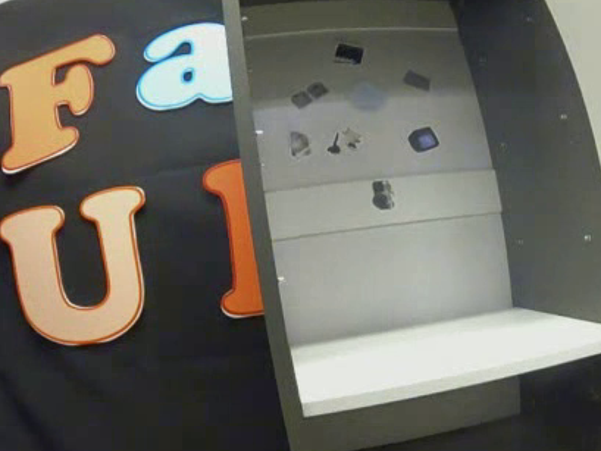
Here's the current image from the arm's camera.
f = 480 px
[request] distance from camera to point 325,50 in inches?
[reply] 28.4
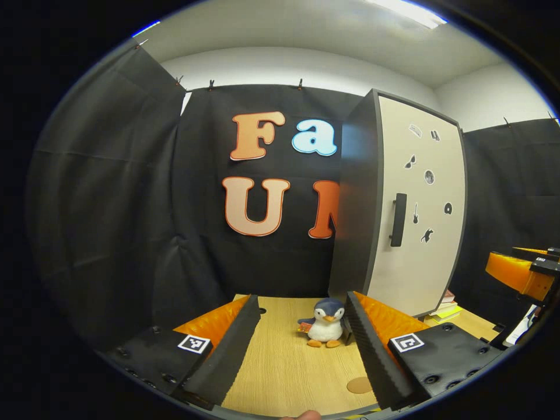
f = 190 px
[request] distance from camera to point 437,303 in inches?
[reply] 16.3
